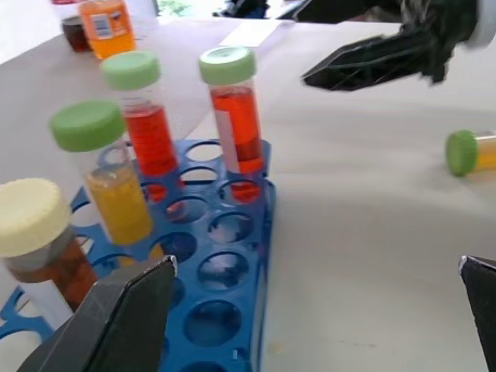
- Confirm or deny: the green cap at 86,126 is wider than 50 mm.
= No
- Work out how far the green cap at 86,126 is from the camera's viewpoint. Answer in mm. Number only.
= 207
